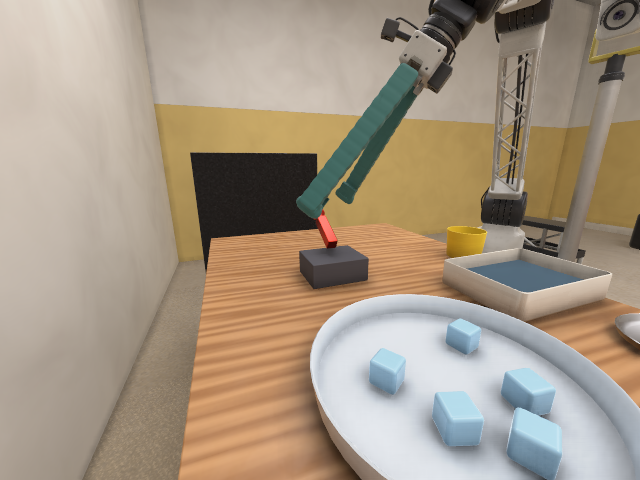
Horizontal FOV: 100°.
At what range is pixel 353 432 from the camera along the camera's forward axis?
23.4 centimetres

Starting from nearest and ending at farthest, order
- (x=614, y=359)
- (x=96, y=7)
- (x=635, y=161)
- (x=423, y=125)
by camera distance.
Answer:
(x=614, y=359) < (x=96, y=7) < (x=423, y=125) < (x=635, y=161)

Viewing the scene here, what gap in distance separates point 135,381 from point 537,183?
575.0 cm

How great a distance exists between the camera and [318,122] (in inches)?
118.22

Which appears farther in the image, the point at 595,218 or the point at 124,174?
the point at 595,218

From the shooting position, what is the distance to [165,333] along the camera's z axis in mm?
1639

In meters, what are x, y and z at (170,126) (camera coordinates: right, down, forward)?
(-1.424, -1.081, 2.546)

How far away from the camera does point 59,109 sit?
958 mm

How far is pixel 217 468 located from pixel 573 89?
624.3 centimetres

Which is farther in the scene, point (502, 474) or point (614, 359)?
point (614, 359)

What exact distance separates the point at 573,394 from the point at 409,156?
11.772 feet

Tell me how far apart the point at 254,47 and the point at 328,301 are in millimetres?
3002

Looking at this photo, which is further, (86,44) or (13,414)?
(86,44)

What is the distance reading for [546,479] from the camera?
198 millimetres

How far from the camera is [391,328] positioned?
1.257 ft

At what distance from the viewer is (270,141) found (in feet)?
9.45

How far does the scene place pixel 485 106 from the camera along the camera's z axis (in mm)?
3717

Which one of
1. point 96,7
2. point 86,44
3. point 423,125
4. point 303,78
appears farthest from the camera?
point 423,125

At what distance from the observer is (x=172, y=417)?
3.567ft

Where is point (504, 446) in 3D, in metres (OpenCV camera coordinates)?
(0.153, 0.171, 0.221)

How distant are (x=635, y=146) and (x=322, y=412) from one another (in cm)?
571.9

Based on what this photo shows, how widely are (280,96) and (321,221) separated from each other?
268.4 centimetres

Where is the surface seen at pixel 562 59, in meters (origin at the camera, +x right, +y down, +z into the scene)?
(3.608, -2.686, 3.976)
